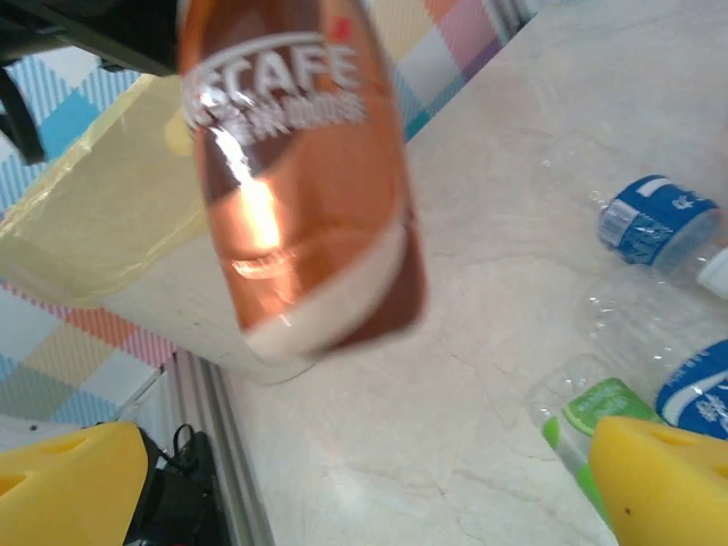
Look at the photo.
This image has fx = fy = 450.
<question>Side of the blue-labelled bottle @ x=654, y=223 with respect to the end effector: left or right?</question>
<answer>Right.</answer>
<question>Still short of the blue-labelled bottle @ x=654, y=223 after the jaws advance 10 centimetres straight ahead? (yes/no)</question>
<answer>yes</answer>
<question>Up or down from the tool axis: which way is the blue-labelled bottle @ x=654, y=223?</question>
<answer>Down.</answer>
